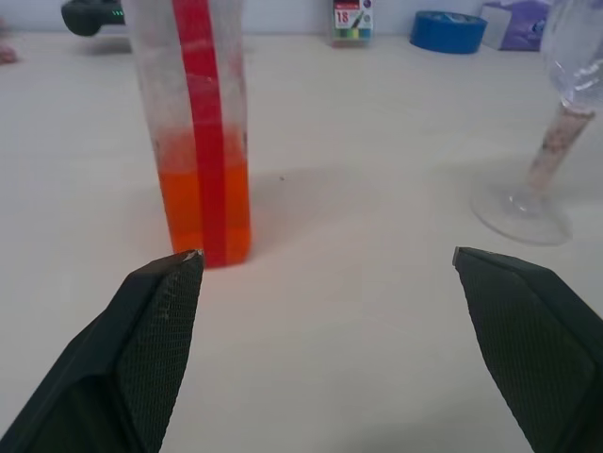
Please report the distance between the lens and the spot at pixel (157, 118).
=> approximately 153mm
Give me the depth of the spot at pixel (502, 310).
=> approximately 80mm
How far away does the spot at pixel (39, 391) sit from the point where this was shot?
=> approximately 57mm
